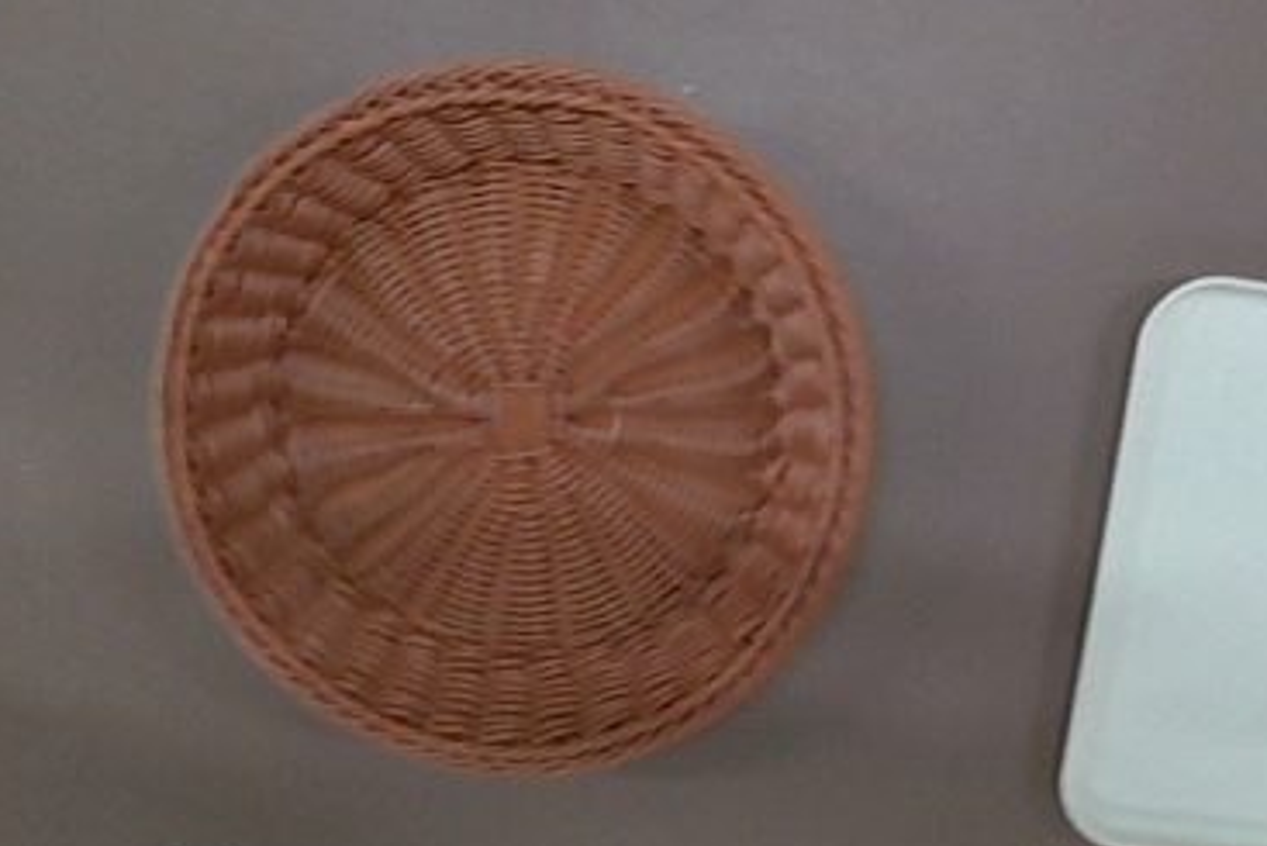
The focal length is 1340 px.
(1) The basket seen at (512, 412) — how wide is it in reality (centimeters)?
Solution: 29.0 cm
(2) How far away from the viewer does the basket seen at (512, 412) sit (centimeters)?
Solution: 58.5 cm
